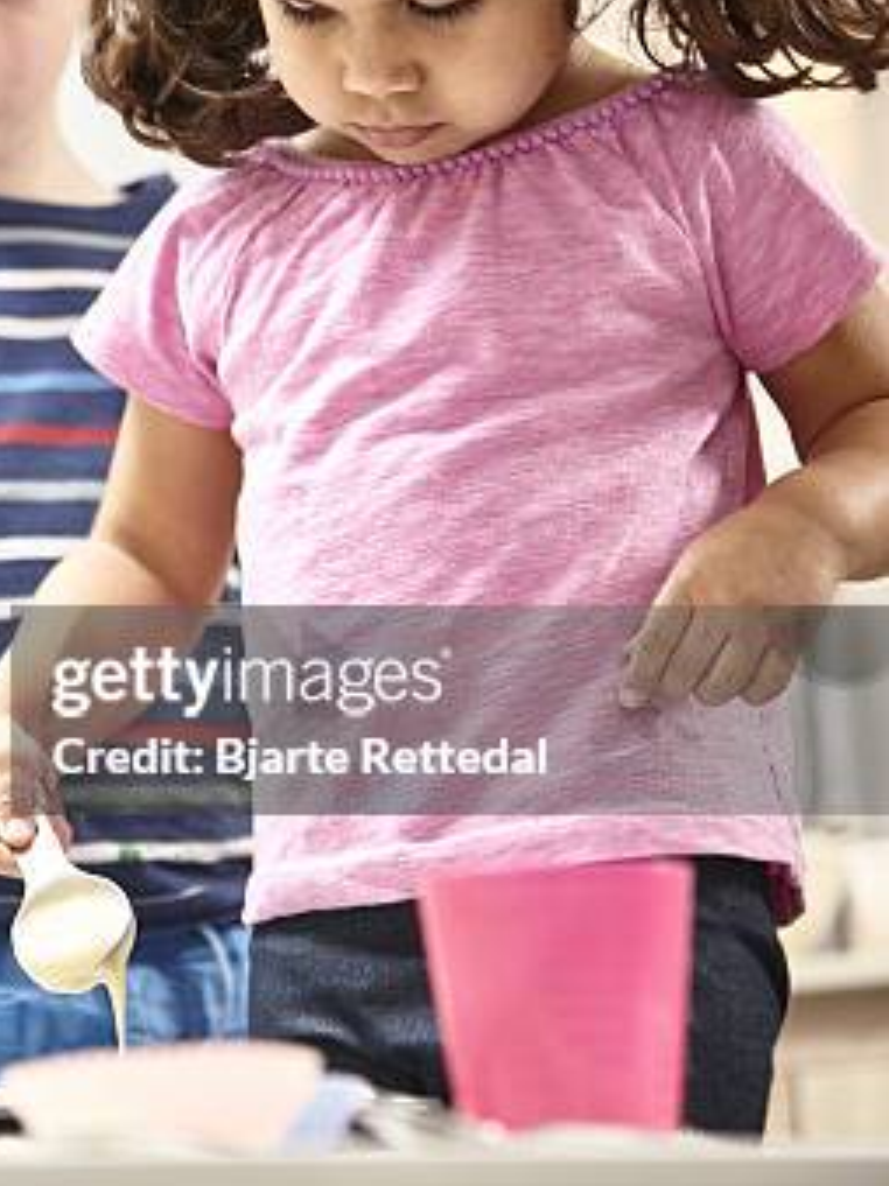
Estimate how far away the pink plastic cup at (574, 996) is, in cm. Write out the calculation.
Opposite edges: (431, 996), (690, 996)
True size ~ 7.9 cm
Size in pixels = 690 - 431 = 259 px
Focal length ~ 7250 px
Distance = focal length * true size / size in pixels = 7250 * 7.9 / 259 = 221.1 cm
